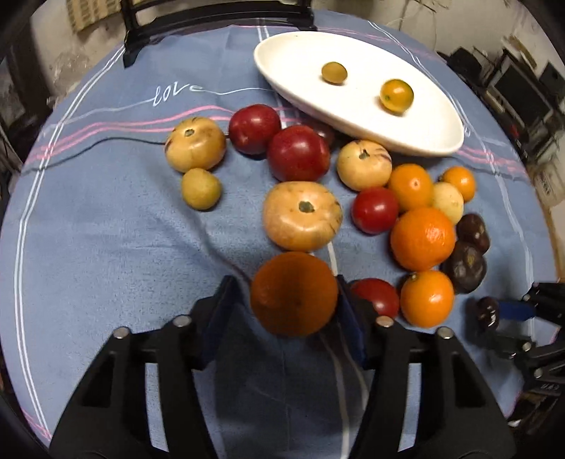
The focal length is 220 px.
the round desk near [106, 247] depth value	116 mm
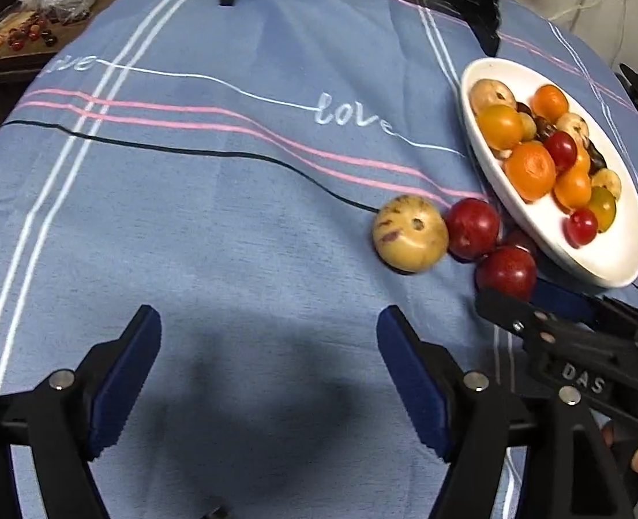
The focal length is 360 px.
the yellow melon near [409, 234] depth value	193 mm
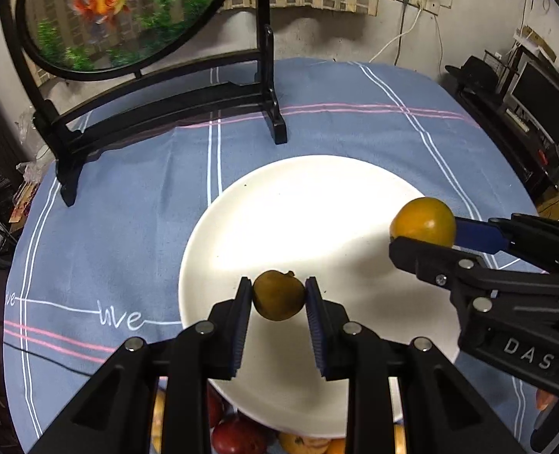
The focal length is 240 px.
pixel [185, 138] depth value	303 mm
